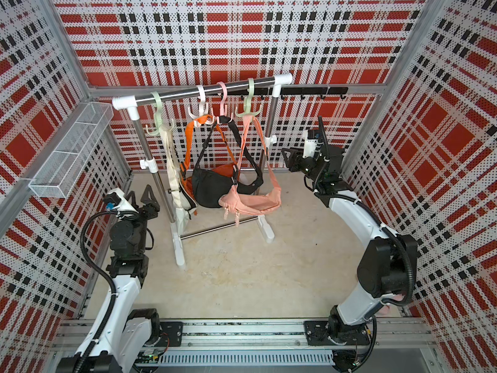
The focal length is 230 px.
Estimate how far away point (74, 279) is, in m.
0.840
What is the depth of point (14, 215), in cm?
57.5
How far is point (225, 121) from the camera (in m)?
0.661
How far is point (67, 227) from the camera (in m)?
0.817
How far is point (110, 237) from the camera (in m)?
0.546
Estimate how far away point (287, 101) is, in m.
0.977
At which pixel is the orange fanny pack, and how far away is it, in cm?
(187, 180), 83.4 cm
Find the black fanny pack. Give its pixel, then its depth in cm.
(208, 187), 83.4 cm
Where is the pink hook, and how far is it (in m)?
(223, 111), 0.650 m
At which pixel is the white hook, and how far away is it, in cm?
(203, 108), 64.6 cm
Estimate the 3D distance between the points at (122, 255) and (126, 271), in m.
0.043
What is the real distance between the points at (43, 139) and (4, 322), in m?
0.512
